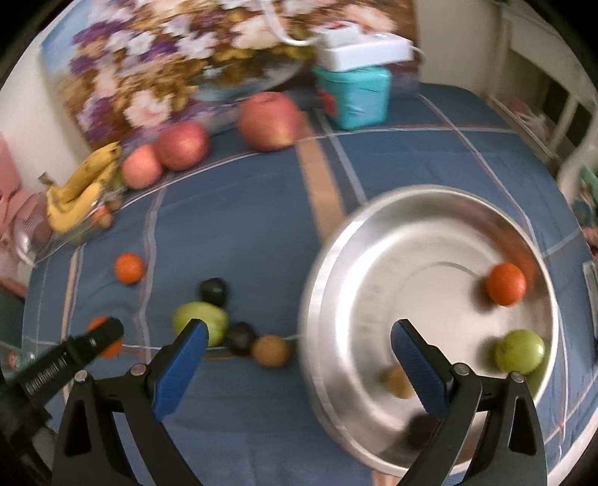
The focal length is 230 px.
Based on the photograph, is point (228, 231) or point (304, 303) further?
point (228, 231)

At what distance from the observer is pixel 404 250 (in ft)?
0.61

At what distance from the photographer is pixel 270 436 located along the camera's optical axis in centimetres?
14.0

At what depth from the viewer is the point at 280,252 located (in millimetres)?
203

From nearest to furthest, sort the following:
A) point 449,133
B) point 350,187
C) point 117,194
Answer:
point 350,187
point 449,133
point 117,194

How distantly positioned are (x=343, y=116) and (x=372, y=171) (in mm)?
97

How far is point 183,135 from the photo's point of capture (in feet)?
0.81

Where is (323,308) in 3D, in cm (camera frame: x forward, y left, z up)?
(15.6, -1.7, -3.6)

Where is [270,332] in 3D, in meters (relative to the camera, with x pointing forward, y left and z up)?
(0.177, 0.023, -0.062)

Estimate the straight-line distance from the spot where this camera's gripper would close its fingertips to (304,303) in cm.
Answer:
2.3

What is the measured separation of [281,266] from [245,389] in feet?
0.36

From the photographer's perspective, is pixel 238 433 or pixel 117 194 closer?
pixel 238 433

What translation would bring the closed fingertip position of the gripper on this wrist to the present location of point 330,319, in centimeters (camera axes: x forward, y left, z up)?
(3.1, -2.2, -0.9)

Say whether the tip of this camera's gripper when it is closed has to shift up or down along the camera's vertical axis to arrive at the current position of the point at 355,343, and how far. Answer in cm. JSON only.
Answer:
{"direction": "down", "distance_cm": 3.0}

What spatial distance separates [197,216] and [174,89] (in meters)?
0.21

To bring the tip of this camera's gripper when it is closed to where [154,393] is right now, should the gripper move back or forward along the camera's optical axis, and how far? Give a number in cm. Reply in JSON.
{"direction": "back", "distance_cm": 7.5}

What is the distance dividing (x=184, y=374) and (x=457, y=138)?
1.270 ft

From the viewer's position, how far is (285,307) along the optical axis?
0.18 metres

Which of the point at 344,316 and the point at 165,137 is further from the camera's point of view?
the point at 165,137

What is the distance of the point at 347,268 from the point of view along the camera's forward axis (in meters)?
0.17

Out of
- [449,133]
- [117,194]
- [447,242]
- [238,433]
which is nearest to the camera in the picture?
[238,433]

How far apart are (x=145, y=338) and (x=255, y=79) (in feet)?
1.20

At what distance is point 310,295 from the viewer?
15.3 cm

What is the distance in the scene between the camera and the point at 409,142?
0.788ft

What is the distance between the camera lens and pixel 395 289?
0.576 feet

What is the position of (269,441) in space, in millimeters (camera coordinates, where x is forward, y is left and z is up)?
(138, 23, -149)

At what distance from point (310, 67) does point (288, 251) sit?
27.7 cm
